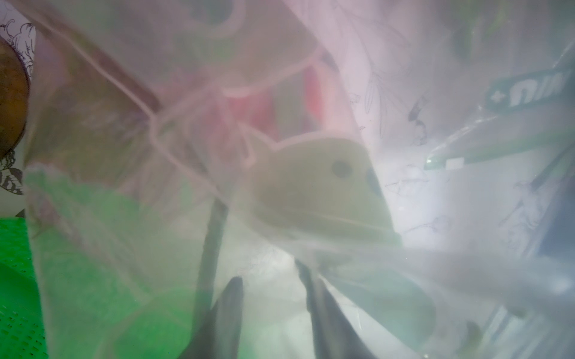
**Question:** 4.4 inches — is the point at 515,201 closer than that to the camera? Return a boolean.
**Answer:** false

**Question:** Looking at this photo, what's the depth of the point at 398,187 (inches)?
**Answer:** 8.8

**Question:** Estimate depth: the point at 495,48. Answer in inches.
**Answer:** 8.8

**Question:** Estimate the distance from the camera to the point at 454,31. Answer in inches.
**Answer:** 8.7

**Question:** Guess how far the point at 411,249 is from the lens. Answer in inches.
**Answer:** 8.9

